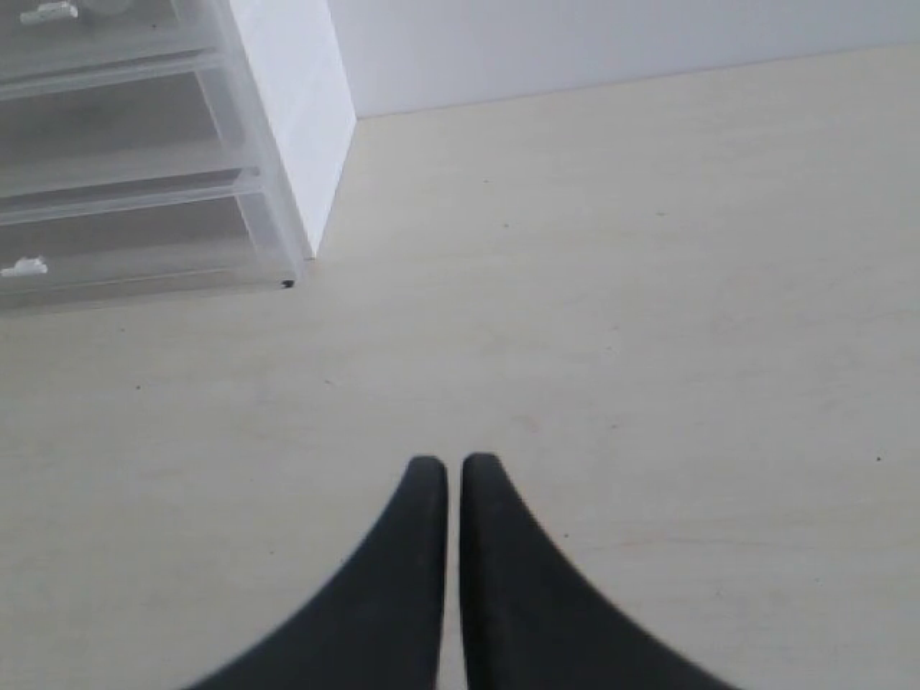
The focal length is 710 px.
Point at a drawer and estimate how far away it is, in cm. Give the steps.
Position in the image: (174, 121)
Endpoints: (116, 72), (130, 180)
Size in the image = √((130 - 116)² + (180 - 72)²) = 109 px
True size ≈ 6.9 cm
Depth = focal length × true size / size in the image = 710 × 6.9 / 109 = 44.9 cm
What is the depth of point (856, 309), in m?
0.388
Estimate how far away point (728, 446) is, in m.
0.328
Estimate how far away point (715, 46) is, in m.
0.658
